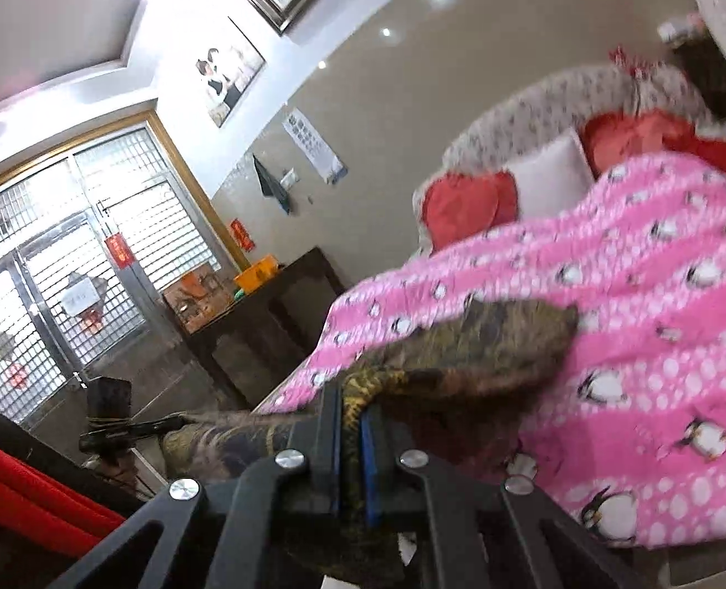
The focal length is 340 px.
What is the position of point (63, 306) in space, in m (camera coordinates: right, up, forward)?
(-2.128, -0.068, 1.725)

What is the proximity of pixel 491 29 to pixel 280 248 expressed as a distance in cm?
209.1

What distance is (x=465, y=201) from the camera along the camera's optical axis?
3.743 ft

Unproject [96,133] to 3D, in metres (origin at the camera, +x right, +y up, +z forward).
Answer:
(-2.295, 1.447, 2.037)

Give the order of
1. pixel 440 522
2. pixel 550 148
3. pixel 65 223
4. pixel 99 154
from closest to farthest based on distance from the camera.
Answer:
pixel 440 522 < pixel 550 148 < pixel 65 223 < pixel 99 154

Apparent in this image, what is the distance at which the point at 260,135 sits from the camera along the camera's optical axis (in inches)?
81.31

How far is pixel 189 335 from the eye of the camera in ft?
7.394

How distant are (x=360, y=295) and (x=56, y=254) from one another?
94.91 inches

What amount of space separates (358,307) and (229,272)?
2.186 meters

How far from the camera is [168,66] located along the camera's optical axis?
2.041 m

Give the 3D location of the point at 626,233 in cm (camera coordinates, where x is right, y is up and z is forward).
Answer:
(42.9, 10.1, 42.4)

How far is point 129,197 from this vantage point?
7.364 ft

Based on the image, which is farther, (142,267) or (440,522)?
(142,267)

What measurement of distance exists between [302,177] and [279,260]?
78.3 cm

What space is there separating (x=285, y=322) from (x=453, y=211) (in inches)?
75.28

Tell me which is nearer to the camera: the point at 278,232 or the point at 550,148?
the point at 550,148

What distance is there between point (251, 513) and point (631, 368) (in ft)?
1.228

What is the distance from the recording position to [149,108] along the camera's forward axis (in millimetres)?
2392

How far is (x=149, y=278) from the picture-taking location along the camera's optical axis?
89.04 inches

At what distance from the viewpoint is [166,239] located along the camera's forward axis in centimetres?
243.0

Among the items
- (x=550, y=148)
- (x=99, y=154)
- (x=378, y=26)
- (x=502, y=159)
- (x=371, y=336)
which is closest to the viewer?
(x=371, y=336)

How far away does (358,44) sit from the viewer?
1.394 m

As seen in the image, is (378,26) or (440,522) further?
(378,26)
